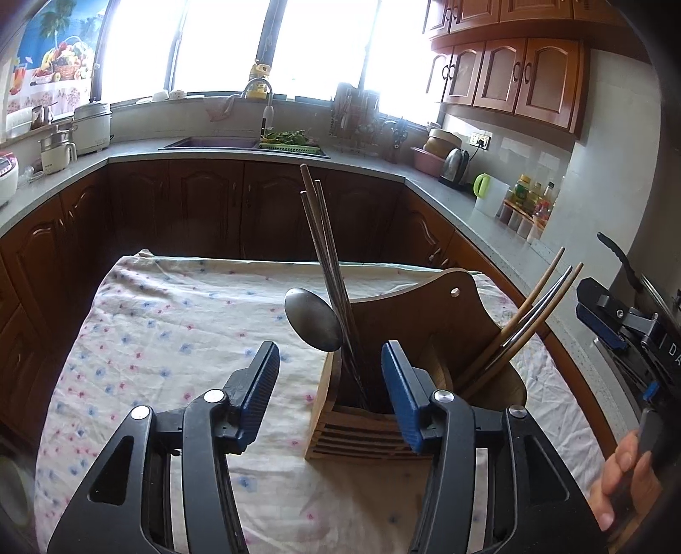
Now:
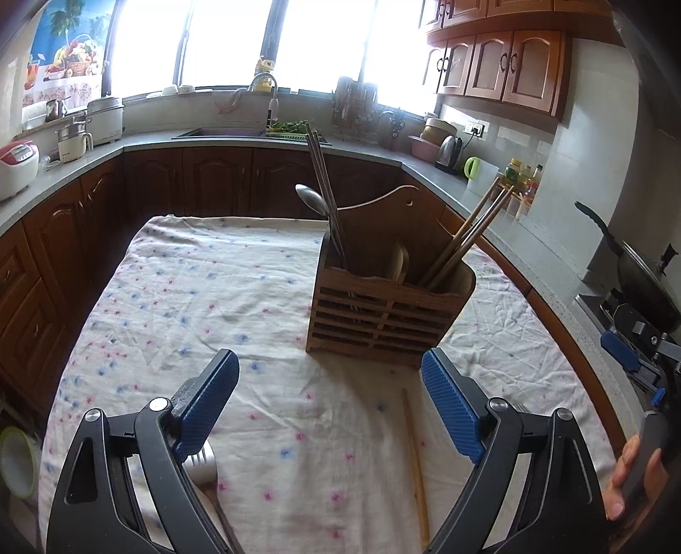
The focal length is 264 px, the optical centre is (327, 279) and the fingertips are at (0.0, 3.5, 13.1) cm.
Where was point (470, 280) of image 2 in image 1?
[520, 392]
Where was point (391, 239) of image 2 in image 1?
[423, 336]
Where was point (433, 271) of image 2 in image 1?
[474, 370]
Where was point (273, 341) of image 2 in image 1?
[264, 448]
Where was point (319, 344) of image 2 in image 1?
[321, 456]
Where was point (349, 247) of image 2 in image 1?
[364, 349]
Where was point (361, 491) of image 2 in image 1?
out of view
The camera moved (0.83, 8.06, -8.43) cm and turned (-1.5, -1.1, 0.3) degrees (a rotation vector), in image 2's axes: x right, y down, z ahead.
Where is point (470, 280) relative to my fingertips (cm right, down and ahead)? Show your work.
Match in image 1: (520, 392)
Lens distortion: too large to triangulate
Depth ≈ 22.1 cm
Right of the camera ≈ 13.4 cm
Down from the camera ≈ 0.1 cm
Offset = (right, down, depth) - fingertips = (13.4, 0.1, 22.1) - (0.0, 3.5, 13.1) = (13.4, -3.4, 9.0) cm
Is that point where the fingertips would close? no
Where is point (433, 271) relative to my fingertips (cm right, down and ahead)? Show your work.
Match in image 1: (474, 370)
Lens distortion: too large to triangulate
Depth ≈ 26.8 cm
Right of the camera ≈ 11.5 cm
Down from the camera ≈ -0.9 cm
Offset = (right, down, depth) - fingertips = (11.5, -0.9, 26.8) - (0.0, 3.5, 13.1) = (11.5, -4.4, 13.7) cm
Is that point where the fingertips would close? no
